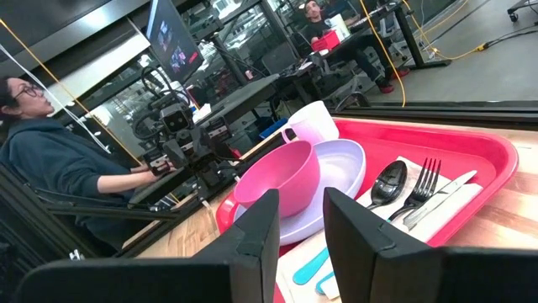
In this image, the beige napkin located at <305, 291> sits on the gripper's right.
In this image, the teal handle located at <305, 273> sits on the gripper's right.
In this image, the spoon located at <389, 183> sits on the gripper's right.
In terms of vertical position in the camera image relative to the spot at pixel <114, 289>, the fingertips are further up.
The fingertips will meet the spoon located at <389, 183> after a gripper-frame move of 5.4 inches right, 4.2 inches down and 8.6 inches forward.
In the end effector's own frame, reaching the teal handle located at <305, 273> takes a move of 1.0 inches right, 7.4 inches down and 5.9 inches forward.
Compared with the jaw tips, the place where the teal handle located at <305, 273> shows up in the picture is lower.
